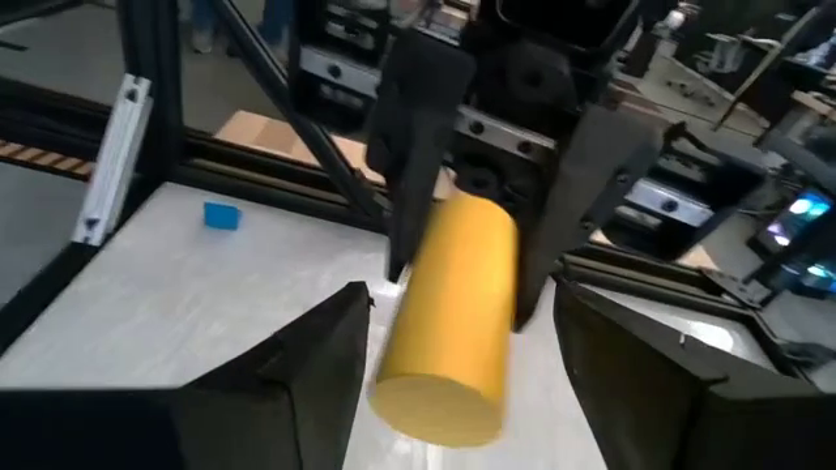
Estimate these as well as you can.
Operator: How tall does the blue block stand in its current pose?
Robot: 0.020 metres.
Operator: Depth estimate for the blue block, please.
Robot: 0.404 metres.
